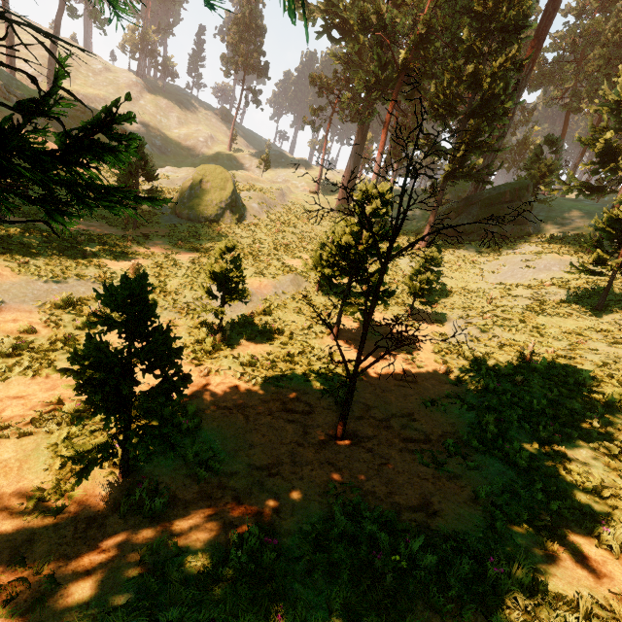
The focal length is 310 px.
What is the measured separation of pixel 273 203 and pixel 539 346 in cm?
2734

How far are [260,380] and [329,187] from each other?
161 feet

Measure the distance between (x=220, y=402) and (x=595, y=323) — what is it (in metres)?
16.8

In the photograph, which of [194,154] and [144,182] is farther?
[194,154]

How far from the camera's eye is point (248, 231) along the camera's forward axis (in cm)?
2530

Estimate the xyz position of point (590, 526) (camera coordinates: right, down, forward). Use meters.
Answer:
(4.94, 3.81, 5.50)

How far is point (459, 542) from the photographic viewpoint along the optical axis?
16.2ft

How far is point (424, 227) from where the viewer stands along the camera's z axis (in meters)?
33.8

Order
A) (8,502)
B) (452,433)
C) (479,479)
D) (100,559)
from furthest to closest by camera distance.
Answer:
(452,433) → (479,479) → (8,502) → (100,559)

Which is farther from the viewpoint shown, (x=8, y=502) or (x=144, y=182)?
(x=144, y=182)

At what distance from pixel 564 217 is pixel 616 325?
26.0 m

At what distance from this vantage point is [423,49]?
2830 centimetres

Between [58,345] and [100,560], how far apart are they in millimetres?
7188

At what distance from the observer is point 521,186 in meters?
29.5

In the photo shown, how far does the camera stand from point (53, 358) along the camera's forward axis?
8609 mm

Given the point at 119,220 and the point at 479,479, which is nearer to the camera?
the point at 479,479

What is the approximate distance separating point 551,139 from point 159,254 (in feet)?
125

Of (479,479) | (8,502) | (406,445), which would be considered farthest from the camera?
(406,445)

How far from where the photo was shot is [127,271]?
48.0ft

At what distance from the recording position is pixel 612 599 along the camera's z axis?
427cm

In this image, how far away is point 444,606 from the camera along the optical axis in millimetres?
3904

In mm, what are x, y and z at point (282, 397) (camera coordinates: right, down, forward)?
(-791, 2399, 8578)

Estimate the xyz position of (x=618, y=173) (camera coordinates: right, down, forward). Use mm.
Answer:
(22115, -9887, 22359)
